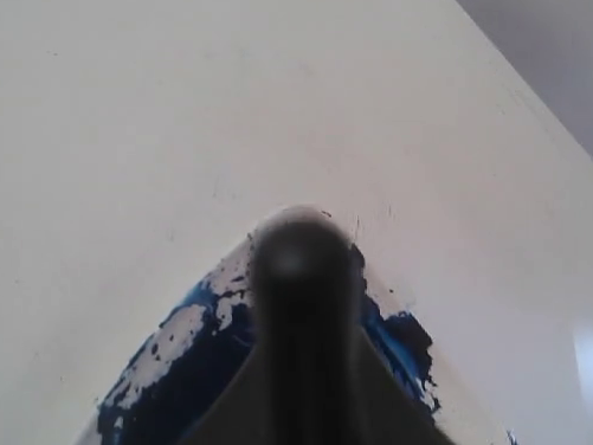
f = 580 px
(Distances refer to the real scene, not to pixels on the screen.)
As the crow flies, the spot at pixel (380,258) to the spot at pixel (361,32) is 7.4 inches.
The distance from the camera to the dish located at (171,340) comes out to 10.3 inches.
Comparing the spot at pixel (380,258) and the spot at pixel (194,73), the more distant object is the spot at pixel (380,258).
